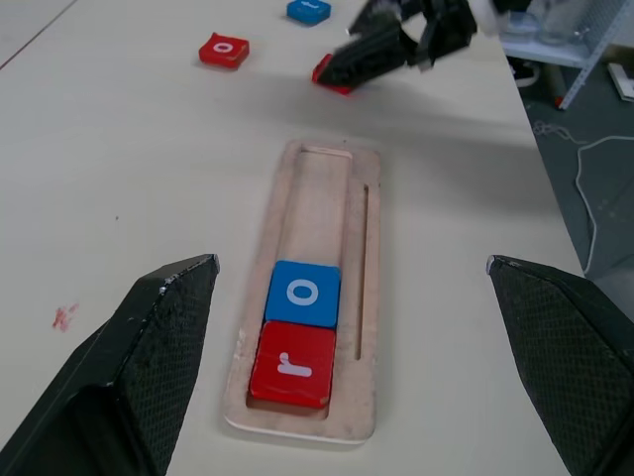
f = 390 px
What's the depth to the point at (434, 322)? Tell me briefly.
Around 0.17 meters.
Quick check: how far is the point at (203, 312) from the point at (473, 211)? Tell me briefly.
Somewhere around 0.17 meters.
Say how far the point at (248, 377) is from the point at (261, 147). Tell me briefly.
About 0.14 meters, straight-line.
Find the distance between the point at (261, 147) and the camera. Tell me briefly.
It's 0.24 meters away.
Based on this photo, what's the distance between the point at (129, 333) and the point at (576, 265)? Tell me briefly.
Around 0.22 meters.
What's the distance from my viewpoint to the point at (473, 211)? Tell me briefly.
0.22 meters, roughly.
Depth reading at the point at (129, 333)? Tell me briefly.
Maybe 0.06 meters.
